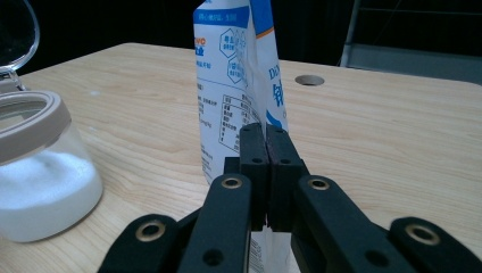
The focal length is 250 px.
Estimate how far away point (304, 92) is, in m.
0.382
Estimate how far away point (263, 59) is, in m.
0.103
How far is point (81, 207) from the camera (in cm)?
19.8
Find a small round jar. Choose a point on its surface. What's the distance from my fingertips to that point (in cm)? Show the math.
Where the fingertips would meet: at (260, 150), depth ≈ 11.2 cm
Small round jar: at (50, 184), depth ≈ 17.5 cm
Ahead = object depth − fingertip depth = 17.5 − 11.2 = 6.3 cm
Right of the fingertips ≈ -14.4 cm
Down from the fingertips ≈ 2.8 cm
Distance = √(ahead² + right² + down²) = √(6.3² + (-14.4)² + 2.8²) = 16.0 cm
